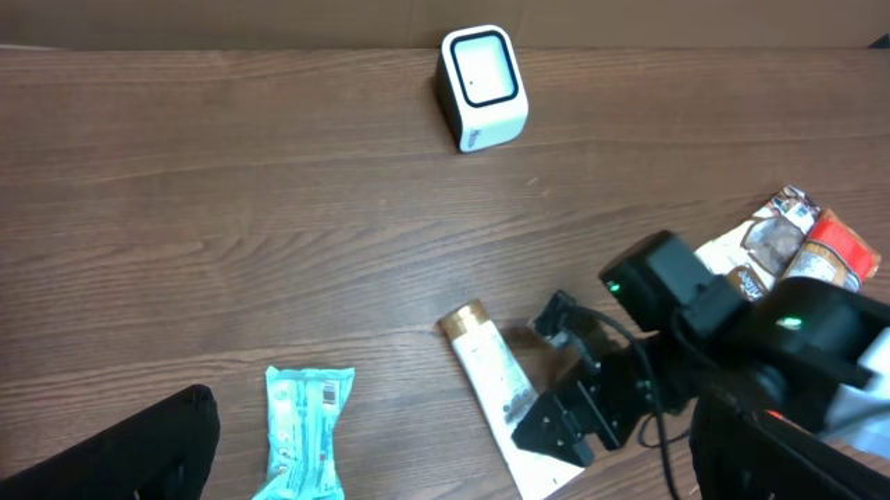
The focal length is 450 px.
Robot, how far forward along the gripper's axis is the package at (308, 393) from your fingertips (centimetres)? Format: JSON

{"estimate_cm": 26.2}

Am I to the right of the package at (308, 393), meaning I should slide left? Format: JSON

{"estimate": true}

